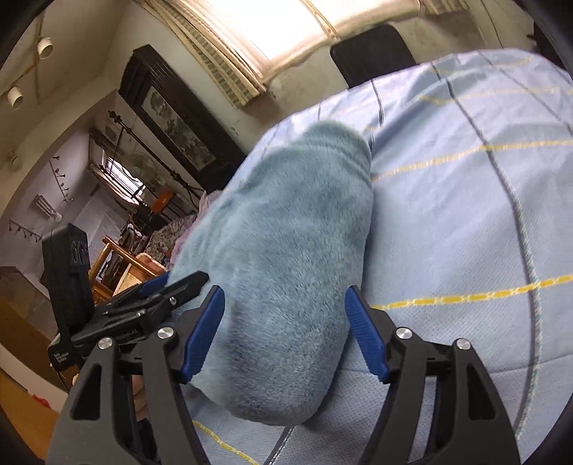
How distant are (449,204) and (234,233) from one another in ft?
0.559

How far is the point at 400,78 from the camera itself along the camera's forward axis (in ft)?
1.170

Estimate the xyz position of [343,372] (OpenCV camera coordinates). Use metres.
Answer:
(0.039, 0.090, 0.120)

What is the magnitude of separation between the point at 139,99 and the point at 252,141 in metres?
1.123

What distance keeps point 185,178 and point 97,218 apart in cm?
288.6

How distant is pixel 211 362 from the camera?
10.5cm

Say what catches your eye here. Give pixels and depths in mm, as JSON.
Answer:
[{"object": "garment", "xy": [287, 258], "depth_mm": 136}]

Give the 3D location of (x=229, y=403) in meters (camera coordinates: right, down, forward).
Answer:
(-0.030, 0.092, 0.092)

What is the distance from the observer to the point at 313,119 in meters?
0.496

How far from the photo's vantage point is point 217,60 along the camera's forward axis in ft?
3.166

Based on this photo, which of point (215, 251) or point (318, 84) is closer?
point (215, 251)

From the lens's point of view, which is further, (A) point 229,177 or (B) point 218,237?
(A) point 229,177

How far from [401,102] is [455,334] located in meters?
0.372

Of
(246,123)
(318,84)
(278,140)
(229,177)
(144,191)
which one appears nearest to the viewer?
(278,140)

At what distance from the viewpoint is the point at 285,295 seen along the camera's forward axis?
12.4 cm

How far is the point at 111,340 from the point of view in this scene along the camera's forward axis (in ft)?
0.203

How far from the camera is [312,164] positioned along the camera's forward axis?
174 millimetres

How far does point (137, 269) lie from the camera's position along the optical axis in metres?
0.729
